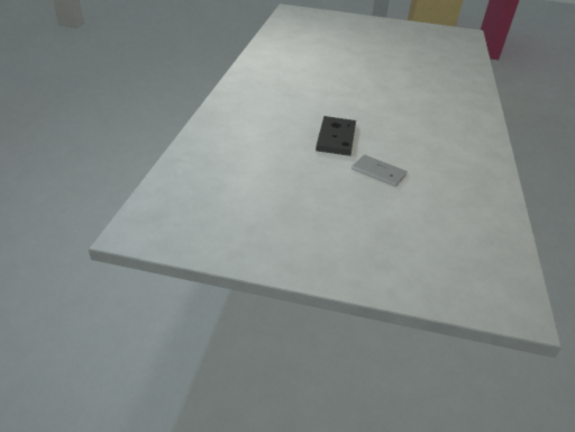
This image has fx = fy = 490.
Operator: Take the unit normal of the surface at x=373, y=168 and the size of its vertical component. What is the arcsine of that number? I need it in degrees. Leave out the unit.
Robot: 89
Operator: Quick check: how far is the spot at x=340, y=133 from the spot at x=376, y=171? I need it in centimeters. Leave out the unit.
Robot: 16.2
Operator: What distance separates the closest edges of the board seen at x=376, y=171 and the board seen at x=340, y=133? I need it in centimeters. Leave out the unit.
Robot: 2.6
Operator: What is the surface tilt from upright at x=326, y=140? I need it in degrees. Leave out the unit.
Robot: 90
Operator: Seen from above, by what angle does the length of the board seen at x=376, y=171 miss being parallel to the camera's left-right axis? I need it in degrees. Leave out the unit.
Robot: 34
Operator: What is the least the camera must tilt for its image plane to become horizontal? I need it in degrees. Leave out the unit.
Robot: 50
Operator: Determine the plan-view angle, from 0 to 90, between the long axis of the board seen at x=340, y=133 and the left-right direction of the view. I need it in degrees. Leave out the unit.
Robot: 80
